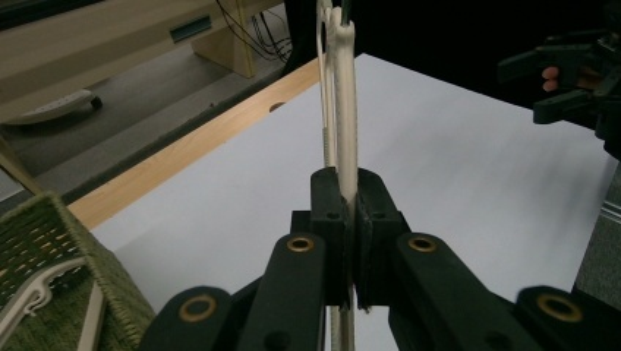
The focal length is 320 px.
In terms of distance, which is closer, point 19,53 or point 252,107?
point 252,107

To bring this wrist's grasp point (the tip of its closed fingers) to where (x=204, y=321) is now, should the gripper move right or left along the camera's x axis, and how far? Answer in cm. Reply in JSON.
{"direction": "left", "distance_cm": 2.7}

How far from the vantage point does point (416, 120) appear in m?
0.551

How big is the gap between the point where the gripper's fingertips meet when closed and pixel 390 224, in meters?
0.039

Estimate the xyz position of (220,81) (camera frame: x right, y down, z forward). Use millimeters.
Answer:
(-519, -544, 1823)

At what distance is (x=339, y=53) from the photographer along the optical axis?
0.083 m

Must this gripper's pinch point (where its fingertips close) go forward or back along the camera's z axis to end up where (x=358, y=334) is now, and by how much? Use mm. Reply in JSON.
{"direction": "forward", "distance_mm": 208}

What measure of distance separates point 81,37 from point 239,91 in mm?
734

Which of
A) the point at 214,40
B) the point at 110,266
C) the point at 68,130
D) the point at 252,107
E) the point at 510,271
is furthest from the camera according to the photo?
the point at 214,40

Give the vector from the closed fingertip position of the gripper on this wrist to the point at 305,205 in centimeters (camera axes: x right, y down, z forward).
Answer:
(-1.7, 3.3, 32.4)

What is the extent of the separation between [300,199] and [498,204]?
266mm

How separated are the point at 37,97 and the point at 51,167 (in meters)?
0.377

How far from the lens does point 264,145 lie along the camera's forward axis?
1.727ft

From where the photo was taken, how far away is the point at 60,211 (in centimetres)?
29.7

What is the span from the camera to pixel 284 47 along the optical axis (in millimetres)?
2003

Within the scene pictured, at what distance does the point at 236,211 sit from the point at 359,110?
29.1 cm

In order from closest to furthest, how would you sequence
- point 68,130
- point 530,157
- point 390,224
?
point 390,224 < point 530,157 < point 68,130

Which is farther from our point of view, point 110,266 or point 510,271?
point 510,271

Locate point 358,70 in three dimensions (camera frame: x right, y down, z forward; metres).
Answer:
(0.100, -0.222, 0.672)

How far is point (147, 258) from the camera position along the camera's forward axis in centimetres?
39.3

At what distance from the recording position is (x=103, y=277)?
255 millimetres

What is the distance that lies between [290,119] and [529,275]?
0.414 metres

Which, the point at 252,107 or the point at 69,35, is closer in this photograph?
the point at 252,107

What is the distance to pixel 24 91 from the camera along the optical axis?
112.0 cm

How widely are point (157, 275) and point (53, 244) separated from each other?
0.111 meters

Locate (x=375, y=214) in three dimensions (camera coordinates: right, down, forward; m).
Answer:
(0.016, 0.010, 0.079)

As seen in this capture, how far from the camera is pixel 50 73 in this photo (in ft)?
3.780
